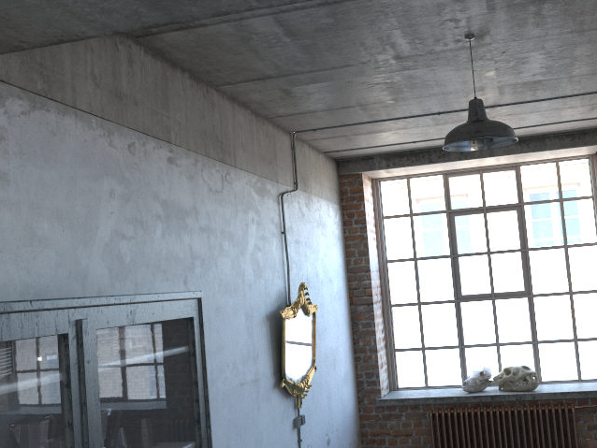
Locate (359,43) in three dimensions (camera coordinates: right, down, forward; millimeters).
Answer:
(416, -1227, 5642)

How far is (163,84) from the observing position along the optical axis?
5.50 meters

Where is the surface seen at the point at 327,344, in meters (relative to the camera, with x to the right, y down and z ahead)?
(0.33, 1.35, 9.26)

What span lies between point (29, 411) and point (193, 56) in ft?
11.2

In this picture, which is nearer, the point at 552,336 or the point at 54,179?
the point at 54,179

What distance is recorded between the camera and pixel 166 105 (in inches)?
217

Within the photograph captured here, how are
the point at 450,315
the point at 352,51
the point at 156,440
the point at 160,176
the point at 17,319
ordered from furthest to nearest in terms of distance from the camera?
the point at 450,315 → the point at 352,51 → the point at 160,176 → the point at 156,440 → the point at 17,319

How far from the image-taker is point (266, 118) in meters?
7.77

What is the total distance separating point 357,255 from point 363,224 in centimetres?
40

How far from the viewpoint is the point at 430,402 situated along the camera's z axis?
33.5ft

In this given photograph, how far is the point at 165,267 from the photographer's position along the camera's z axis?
207 inches

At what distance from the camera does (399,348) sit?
36.7ft

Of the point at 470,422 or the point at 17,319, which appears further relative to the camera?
the point at 470,422

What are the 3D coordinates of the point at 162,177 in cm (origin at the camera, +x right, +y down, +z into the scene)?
(-88, -30, 534)

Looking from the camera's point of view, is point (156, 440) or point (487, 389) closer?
point (156, 440)

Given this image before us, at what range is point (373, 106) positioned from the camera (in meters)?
7.65

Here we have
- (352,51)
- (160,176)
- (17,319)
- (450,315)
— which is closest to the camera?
(17,319)

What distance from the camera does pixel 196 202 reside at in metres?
5.88

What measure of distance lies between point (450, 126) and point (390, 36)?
360 cm

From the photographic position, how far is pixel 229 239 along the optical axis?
646 centimetres

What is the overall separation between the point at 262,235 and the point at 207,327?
163cm

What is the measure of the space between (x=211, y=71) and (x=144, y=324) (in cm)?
288

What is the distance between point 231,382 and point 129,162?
6.83 feet
